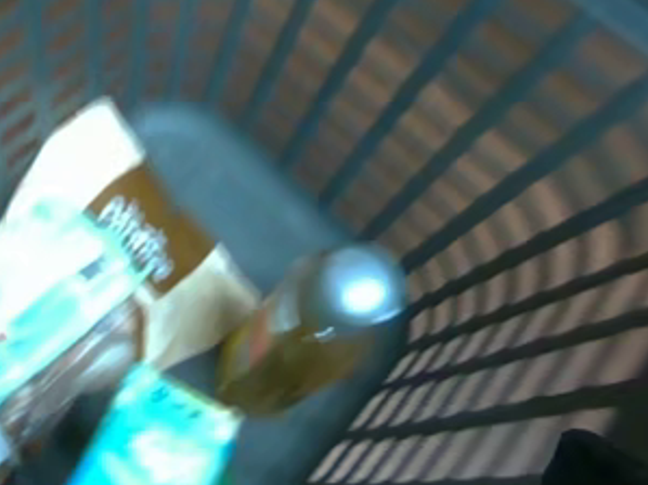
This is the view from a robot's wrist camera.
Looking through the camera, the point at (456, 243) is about 405 millimeters away.
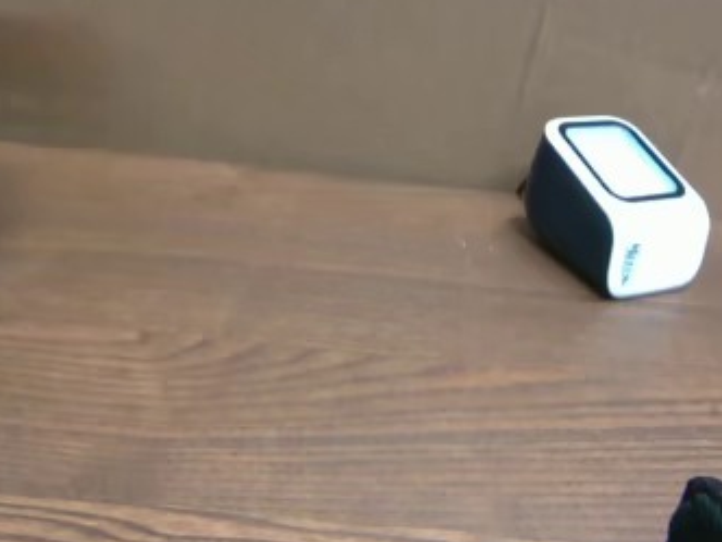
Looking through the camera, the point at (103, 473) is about 305 millimeters away.
